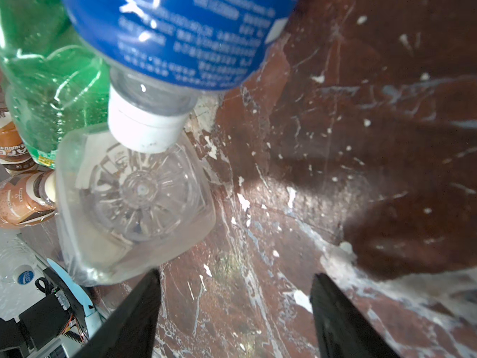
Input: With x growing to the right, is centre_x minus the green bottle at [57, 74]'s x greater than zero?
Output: Yes
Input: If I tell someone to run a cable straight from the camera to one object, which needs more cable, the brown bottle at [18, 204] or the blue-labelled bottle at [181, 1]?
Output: The brown bottle
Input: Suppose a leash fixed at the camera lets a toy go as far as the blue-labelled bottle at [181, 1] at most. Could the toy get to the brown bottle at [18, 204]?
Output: No
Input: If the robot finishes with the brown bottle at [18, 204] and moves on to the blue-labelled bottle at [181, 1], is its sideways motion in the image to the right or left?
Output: Right
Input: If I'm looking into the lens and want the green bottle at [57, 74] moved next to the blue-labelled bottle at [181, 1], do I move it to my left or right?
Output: Left
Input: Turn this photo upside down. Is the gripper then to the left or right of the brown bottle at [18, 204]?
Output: Left
